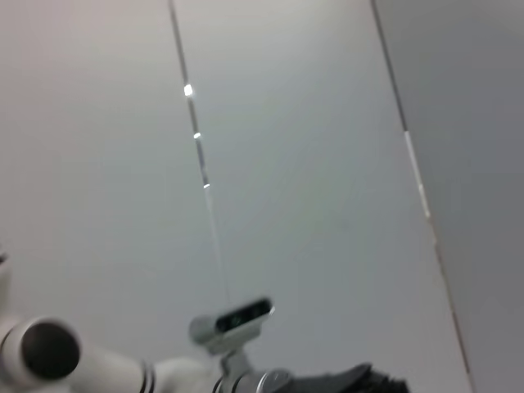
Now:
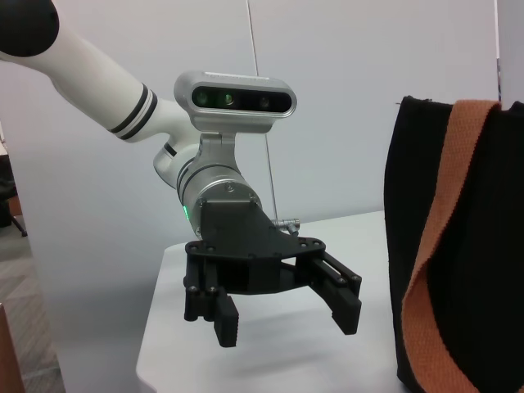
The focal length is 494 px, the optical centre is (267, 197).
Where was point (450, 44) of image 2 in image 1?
[406, 300]
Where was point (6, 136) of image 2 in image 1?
out of view
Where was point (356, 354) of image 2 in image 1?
out of view
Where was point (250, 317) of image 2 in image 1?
out of view
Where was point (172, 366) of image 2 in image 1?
out of view
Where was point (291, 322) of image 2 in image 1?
out of view
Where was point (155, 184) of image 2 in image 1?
out of view
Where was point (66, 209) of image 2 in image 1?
out of view
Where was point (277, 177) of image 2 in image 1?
out of view
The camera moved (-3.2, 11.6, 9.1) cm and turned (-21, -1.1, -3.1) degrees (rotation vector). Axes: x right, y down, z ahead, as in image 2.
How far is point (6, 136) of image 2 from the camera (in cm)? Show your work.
Same point in image 1: out of view, so can't triangulate
Estimated depth ≈ 76.0 cm
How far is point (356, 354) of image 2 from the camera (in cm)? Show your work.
Same point in image 1: out of view, so can't triangulate
Estimated depth ≈ 41.3 cm
